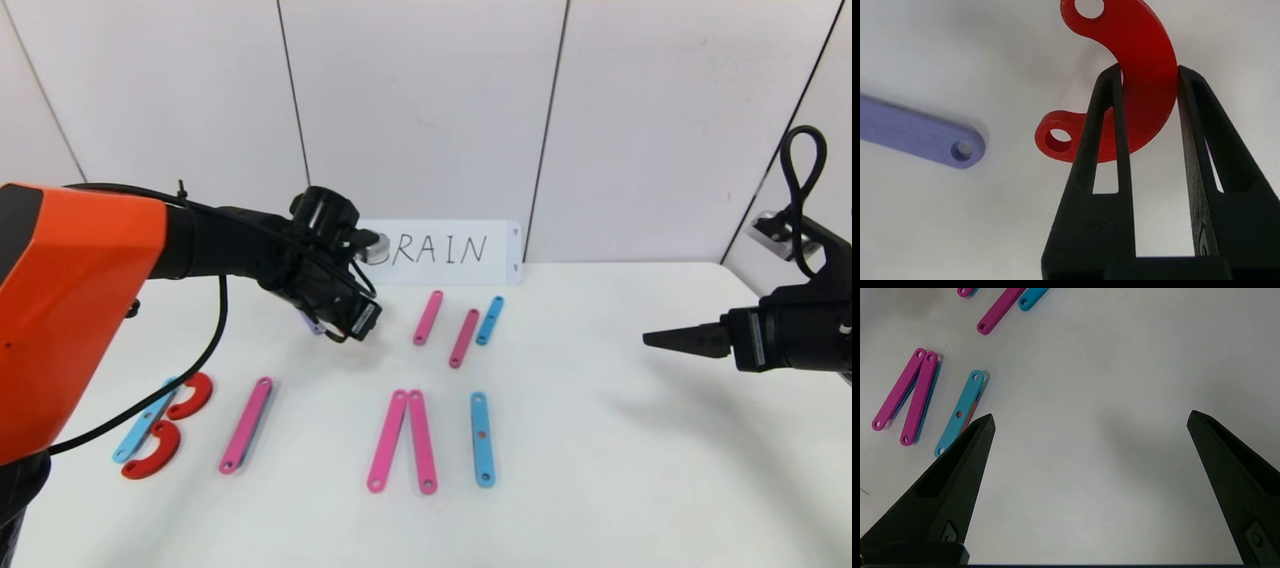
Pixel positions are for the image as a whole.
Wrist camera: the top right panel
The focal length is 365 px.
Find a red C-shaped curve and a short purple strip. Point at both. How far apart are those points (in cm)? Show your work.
Red C-shaped curve: pixel (1127, 28), depth ≈ 12.2 cm
Short purple strip: pixel (887, 125), depth ≈ 16.8 cm
Gap in the image plane ≈ 11.7 cm
Depth gap = 16.8 - 12.2 = 4.6 cm
Total distance = sqrt(gap in the image plane^2 + depth gap^2) = sqrt(11.7^2 + 4.6^2) = 12.6 cm
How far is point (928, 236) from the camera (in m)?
0.181
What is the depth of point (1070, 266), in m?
0.066
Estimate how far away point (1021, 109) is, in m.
0.171
